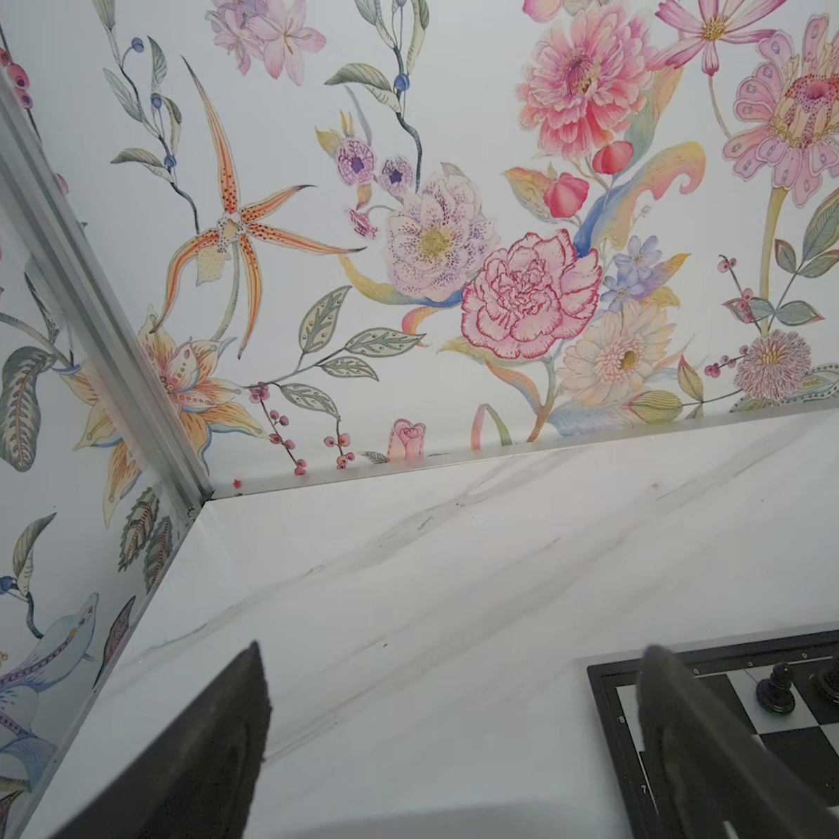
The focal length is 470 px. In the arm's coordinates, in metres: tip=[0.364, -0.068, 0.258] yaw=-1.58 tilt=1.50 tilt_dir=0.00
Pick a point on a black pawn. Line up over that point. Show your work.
Black pawn: pixel (775, 694)
Spot straight below the gripper: below the picture
Gap right in the picture ≈ 0.168 m
Gap up in the picture ≈ 0.102 m
Picture right, in the arm's axes = (cos(yaw), sin(yaw)) = (cos(-1.58), sin(-1.58)) = (-0.009, -1.000)
Picture up, in the arm's axes = (-sin(yaw), cos(yaw)) = (1.000, -0.009)
Move = gap right * picture right + gap up * picture up = 0.168 * (-0.009, -1.000) + 0.102 * (1.000, -0.009) = (0.100, -0.169) m
New position = tip + move = (0.364, -0.068) + (0.100, -0.169) = (0.464, -0.237) m
Distance to move = sqrt(0.100^2 + (-0.169)^2) = 0.196 m
Lined up to begin with (within 0.02 m)? 0.196 >= 0.02, so no
